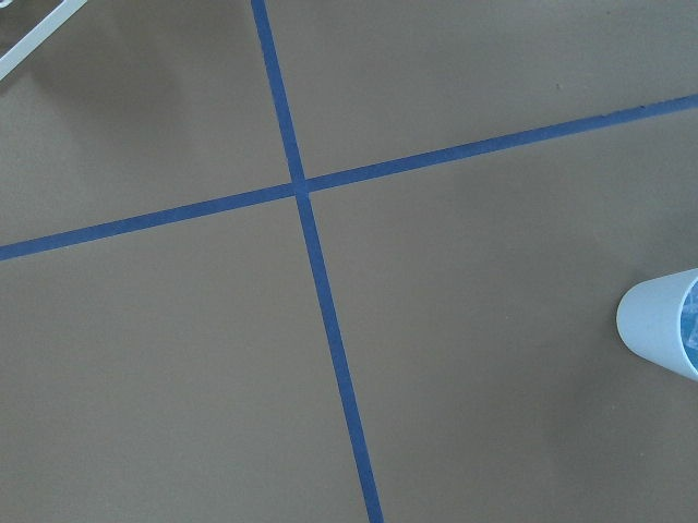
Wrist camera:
Query: Depth to pixel (80, 429), please.
Result: 35.7 cm
Query: How far is pixel (235, 161) from me, looking through this camera?
Result: 36.9 cm
Query: What's the 3D distance pixel (558, 293) to pixel (235, 161)?
Result: 25.6 cm
Query: Estimate depth: pixel (312, 500).
Result: 36.1 cm
Query: So how far away from us is pixel (86, 162) in this picture?
Result: 36.5 cm
Query: How far away from the viewer does pixel (558, 293) sit?
Result: 37.4 cm
Query: Estimate depth: pixel (646, 380).
Result: 37.3 cm
